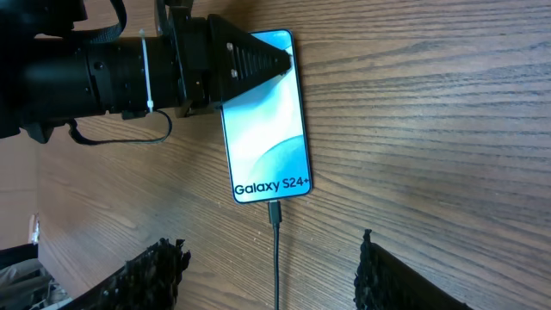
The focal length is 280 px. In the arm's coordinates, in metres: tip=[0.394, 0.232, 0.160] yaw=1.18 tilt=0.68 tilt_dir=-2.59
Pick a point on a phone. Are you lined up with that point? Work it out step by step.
Phone: at (263, 117)
Going straight down, the gripper lands at: (382, 187)
Offset right in the picture ~ -0.106 m
Offset up in the picture ~ 0.061 m
Picture right, in the arm's axes = (cos(yaw), sin(yaw)) = (cos(1.18), sin(1.18)) = (0.381, 0.925)
Picture up, in the arm's axes = (-sin(yaw), cos(yaw)) = (-0.925, 0.381)
Move = offset right * picture right + offset up * picture up = -0.106 * (0.381, 0.925) + 0.061 * (-0.925, 0.381) = (-0.097, -0.075) m
Goal = tip + move = (0.394, 0.232) + (-0.097, -0.075) = (0.297, 0.157) m
Length of the move = sqrt((-0.097)**2 + (-0.075)**2) = 0.123 m
Lined up (within 0.02 m)? 0.123 >= 0.02, so no
